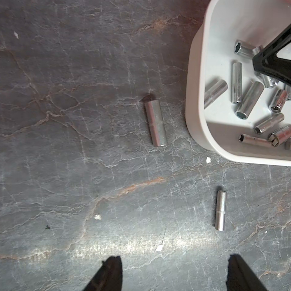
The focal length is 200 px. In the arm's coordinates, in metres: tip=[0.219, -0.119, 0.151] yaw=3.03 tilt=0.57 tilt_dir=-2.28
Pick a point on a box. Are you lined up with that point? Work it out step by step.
Box: pixel (195, 95)
Spot straight below the gripper: (130, 197)
Error right in the picture ≈ 0.053 m
Error up in the picture ≈ 0.099 m
Picture right, in the arm's axes = (cos(yaw), sin(yaw)) = (cos(3.03), sin(3.03)) = (-0.994, 0.111)
Picture up, in the arm's axes = (-sin(yaw), cos(yaw)) = (-0.111, -0.994)
Move = error right · picture right + error up · picture up = 0.053 · (-0.994, 0.111) + 0.099 · (-0.111, -0.994) = (-0.064, -0.093) m
Goal = tip + move = (0.219, -0.119) + (-0.064, -0.093) = (0.155, -0.212) m
Length of the move = √((-0.064)² + (-0.093)²) = 0.113 m
Lined up (within 0.02 m)? 0.113 ≥ 0.02, so no
